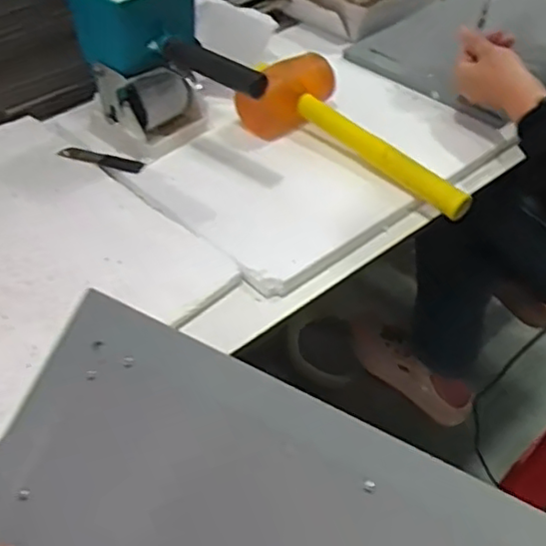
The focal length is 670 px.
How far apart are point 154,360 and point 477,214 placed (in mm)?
756

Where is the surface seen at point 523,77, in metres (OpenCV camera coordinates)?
(0.272, -0.212, 0.726)

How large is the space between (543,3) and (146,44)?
63.5 cm

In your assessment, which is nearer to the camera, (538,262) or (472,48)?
(472,48)

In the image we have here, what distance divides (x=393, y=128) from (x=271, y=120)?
146mm

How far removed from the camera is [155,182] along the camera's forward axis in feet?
2.285

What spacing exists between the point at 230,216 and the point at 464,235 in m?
0.537

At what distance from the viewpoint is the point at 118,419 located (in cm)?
40.3

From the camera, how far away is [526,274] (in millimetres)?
1144

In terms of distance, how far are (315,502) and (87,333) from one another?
174 mm

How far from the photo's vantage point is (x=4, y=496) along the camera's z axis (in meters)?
0.392

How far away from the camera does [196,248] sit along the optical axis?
62.8 centimetres

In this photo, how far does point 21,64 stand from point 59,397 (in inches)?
18.84

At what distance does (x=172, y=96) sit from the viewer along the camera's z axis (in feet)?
2.355

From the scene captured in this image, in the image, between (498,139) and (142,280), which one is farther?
(498,139)

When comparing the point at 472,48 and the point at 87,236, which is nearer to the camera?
the point at 87,236

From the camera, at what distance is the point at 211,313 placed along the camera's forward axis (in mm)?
605

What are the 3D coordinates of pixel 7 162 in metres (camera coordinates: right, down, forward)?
(-0.297, -0.124, 0.752)

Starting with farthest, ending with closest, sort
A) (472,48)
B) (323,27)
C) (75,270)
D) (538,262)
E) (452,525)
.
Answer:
(538,262) → (323,27) → (472,48) → (75,270) → (452,525)

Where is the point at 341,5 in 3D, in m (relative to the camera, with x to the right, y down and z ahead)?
(0.091, -0.354, 0.890)

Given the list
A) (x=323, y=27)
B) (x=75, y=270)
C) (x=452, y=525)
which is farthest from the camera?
(x=323, y=27)

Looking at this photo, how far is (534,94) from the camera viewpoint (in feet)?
2.359

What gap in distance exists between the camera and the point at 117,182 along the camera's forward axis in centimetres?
70.7
